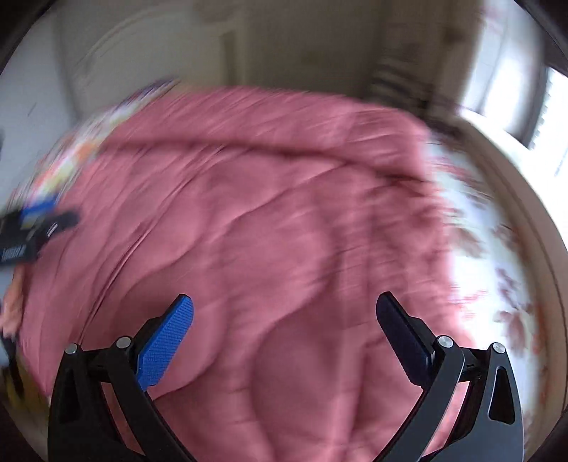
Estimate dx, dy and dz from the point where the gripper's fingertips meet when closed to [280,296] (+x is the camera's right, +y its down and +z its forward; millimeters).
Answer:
(-4, -4, -14)

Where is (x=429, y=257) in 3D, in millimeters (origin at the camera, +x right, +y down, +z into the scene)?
(96, 15, 124)

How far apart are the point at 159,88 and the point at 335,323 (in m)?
1.183

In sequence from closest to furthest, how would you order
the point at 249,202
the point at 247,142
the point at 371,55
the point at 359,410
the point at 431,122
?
1. the point at 359,410
2. the point at 249,202
3. the point at 247,142
4. the point at 431,122
5. the point at 371,55

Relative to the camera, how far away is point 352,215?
15.7cm

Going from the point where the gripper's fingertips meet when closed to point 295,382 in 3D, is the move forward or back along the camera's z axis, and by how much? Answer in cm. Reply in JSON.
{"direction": "back", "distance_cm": 4.2}

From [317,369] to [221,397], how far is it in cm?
4.9

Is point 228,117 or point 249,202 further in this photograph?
point 228,117

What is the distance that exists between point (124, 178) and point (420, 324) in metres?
0.293

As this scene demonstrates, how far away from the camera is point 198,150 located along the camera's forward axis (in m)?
0.225

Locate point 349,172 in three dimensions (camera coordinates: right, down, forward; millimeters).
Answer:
(60, -59, 195)

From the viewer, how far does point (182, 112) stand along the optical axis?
247 mm

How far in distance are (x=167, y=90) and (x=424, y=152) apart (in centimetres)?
116.1

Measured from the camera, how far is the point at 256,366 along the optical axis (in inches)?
3.68

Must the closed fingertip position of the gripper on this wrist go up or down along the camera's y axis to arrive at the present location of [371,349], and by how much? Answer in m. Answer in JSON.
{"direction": "down", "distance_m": 0.024}

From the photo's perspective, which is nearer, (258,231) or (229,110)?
(258,231)

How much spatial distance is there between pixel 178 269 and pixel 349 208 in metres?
0.128

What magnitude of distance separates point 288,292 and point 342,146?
155 mm

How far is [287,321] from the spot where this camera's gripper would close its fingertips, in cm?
2.4

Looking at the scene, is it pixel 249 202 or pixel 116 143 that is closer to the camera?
pixel 249 202

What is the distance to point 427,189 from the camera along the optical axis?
0.535ft

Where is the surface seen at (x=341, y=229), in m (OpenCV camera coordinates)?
(0.038, -0.004, 0.148)

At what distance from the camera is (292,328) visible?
10.4 cm

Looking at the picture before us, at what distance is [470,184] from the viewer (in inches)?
9.51

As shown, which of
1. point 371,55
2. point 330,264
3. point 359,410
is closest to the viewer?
point 359,410

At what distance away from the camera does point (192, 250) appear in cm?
13.6

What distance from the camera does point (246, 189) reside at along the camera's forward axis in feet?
0.582
